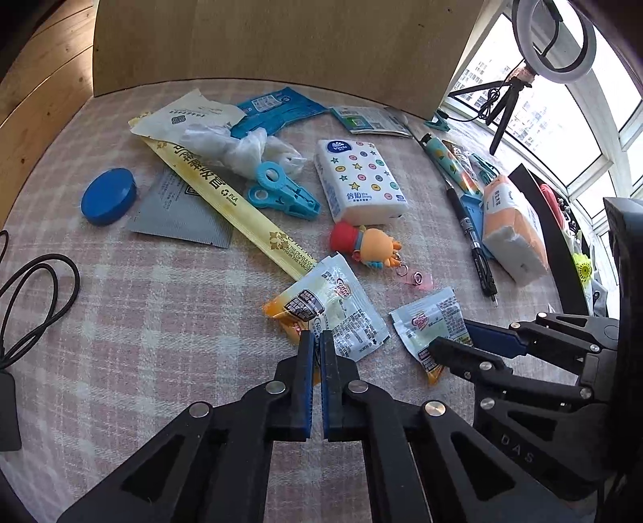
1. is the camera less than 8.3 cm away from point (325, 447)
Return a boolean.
false
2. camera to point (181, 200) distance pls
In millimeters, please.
The camera is 144 mm from point (181, 200).
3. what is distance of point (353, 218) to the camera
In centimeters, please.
Somewhere near 17 cm.
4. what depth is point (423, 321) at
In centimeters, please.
The depth is 16 cm.
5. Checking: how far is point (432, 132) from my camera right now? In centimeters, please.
It's 30 cm away.
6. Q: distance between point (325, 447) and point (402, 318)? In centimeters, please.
approx 10 cm
